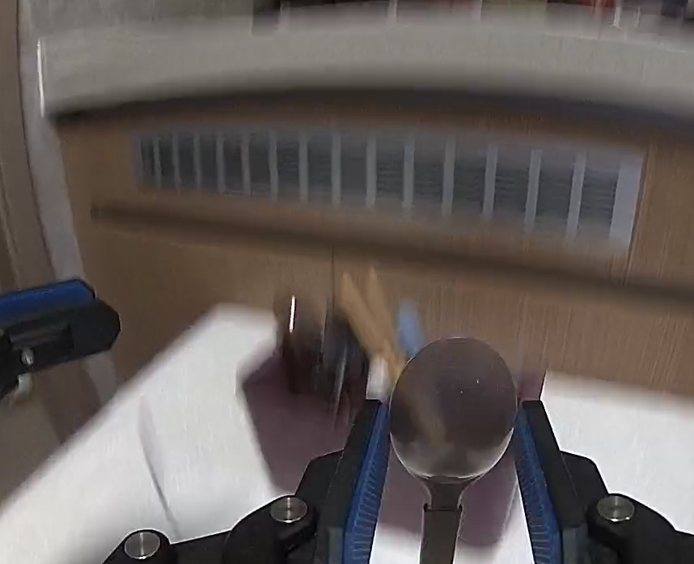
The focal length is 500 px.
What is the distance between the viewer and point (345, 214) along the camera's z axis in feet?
1.597

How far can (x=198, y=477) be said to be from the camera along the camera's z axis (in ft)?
1.229

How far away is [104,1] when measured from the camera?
67.0cm

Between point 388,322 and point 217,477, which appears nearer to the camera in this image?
point 388,322

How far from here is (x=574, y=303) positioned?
1.362 ft

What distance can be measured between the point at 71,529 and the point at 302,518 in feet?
1.187

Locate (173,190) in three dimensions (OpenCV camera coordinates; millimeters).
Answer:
(-219, -111, 588)

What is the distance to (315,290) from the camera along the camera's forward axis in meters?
0.547

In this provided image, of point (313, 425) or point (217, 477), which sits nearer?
point (313, 425)

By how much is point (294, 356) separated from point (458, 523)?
244 millimetres

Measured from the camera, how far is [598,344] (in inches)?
16.44

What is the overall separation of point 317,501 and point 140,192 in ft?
2.039

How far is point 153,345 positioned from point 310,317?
1.610 ft

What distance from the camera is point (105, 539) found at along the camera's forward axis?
1.032ft

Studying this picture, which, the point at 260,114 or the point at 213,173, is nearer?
the point at 260,114

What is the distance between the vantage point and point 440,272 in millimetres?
469

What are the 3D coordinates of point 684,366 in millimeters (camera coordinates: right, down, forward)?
(310, 81, 382)
